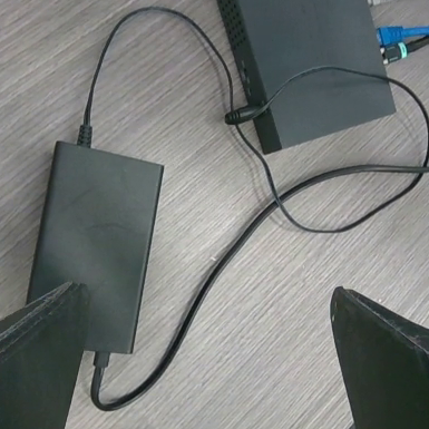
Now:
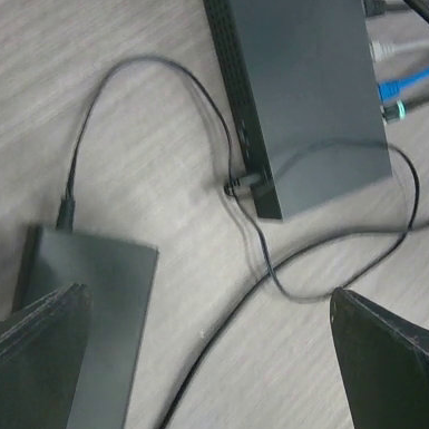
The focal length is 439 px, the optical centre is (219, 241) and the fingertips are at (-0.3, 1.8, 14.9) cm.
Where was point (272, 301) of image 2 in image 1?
[282, 231]
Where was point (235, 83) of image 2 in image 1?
[234, 26]
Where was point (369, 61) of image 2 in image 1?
[365, 4]
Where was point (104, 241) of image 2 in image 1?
[115, 158]
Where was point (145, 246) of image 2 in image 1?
[151, 163]
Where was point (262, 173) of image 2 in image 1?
[261, 107]
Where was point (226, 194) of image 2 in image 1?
[230, 128]
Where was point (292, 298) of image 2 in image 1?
[303, 229]
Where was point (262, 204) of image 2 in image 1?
[265, 137]
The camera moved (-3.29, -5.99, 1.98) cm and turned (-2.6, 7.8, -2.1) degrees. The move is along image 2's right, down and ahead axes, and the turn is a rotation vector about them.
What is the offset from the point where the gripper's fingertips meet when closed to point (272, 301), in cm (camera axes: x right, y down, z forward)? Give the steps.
In image 1: (282, 231)
Lens distortion: small
Without the rotation = (282, 231) rotated by (2.6, -7.8, 2.1) degrees = (223, 212)
Shift in y = 212 - 301 = -89 px
Pixels from centre = 212 - 241 = -29 px
Depth = (focal length × move down - pixels from centre × move ahead) / shift = (439 × (-5.99) - (-29) × 1.98) / (-89) = (-2629.61 - (-57.42)) / (-89) = -2572.19 / (-89) = 28.9 cm
Right of the camera = (x - centre x) × depth / focal length = (272 - 219) × 28.9 / 439 = 3.5 cm
Down from the camera = (y - centre y) × depth / focal length = (301 - 241) × 28.9 / 439 = 3.9 cm
From the fingertips = (right, down, depth) - fingertips = (3.5, 3.9, 28.9) - (-0.3, 1.8, 14.9) = (3.8, 2.1, 14.0) cm
If I closed now, would that point be between the fingertips? no
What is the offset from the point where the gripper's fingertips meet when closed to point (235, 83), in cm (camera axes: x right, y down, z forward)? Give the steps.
In image 1: (234, 26)
Lens distortion: small
Without the rotation = (234, 26) rotated by (2.6, -7.8, 2.1) degrees = (182, 0)
Shift in y = 0 - 83 = -83 px
Pixels from centre = 0 - 241 = -241 px
Depth = (focal length × move down - pixels from centre × move ahead) / shift = (439 × (-5.99) - (-241) × 1.98) / (-83) = (-2629.61 - (-477.18)) / (-83) = -2152.43 / (-83) = 25.9 cm
Right of the camera = (x - centre x) × depth / focal length = (235 - 219) × 25.9 / 439 = 0.9 cm
Down from the camera = (y - centre y) × depth / focal length = (83 - 241) × 25.9 / 439 = -9.3 cm
From the fingertips = (right, down, depth) - fingertips = (0.9, -9.3, 25.9) - (-0.3, 1.8, 14.9) = (1.2, -11.1, 11.0) cm
If I closed now, would that point be between the fingertips? no
